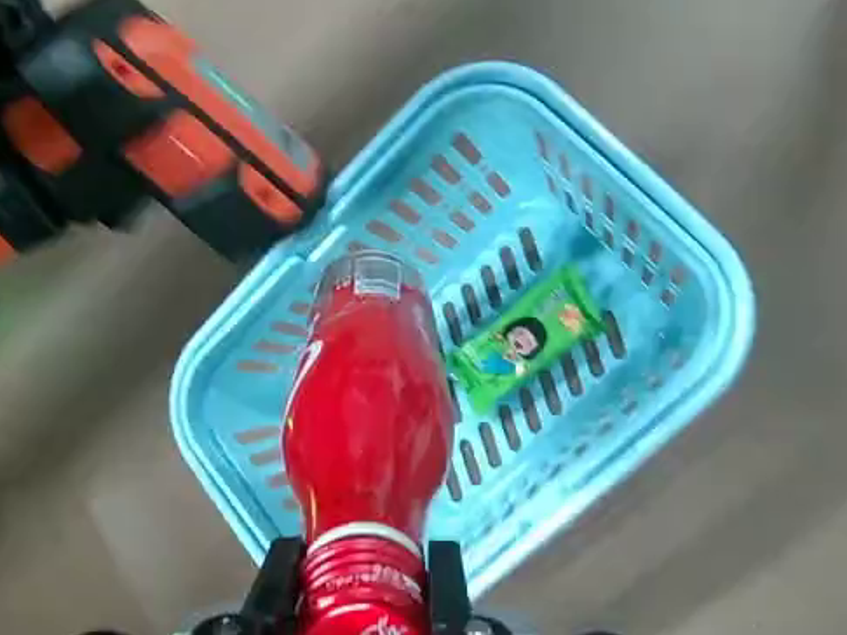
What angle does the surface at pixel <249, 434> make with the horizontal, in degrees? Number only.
85
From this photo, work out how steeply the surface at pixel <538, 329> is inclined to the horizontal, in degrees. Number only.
7
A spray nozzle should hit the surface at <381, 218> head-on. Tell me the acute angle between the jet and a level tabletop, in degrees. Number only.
7
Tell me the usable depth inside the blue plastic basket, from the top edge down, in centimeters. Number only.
18
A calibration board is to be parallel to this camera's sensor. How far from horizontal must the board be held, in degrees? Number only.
20
